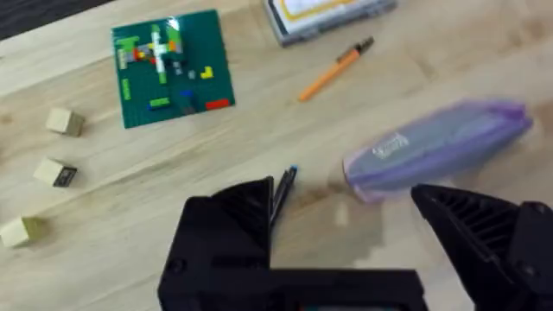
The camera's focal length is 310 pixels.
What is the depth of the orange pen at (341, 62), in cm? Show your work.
True span ≈ 14.0 cm
Edge pixels: (299, 98), (372, 38)
Span in pixels = √((372 − 299)² + (98 − 38)²) = 94 px
Depth = focal length × true span / span in pixels = 310 × 14.0 / 94 = 46.2 cm
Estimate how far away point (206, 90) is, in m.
0.448
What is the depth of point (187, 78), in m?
0.450
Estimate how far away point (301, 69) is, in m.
0.454
